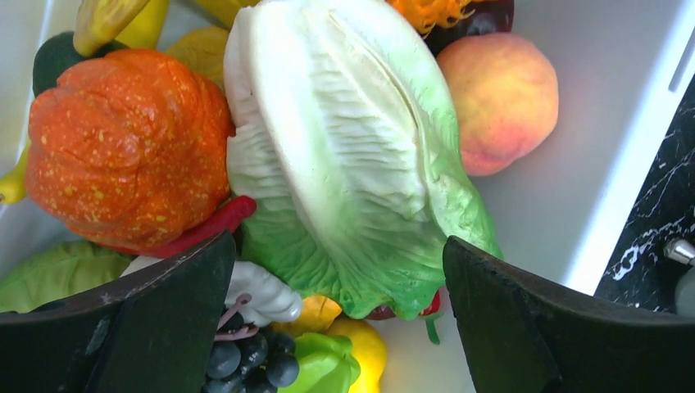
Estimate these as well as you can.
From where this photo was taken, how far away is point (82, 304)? 7.7 cm
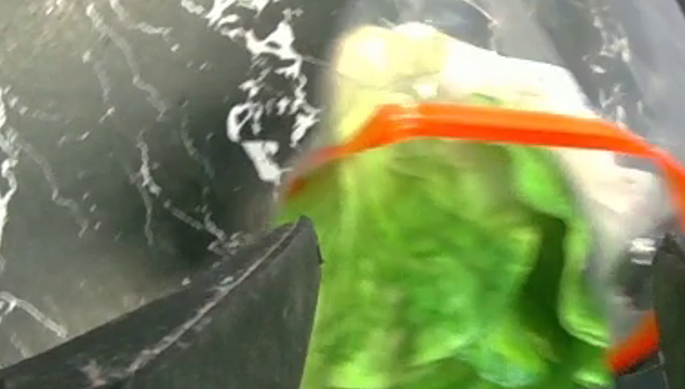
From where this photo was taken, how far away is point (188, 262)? 45.6 cm
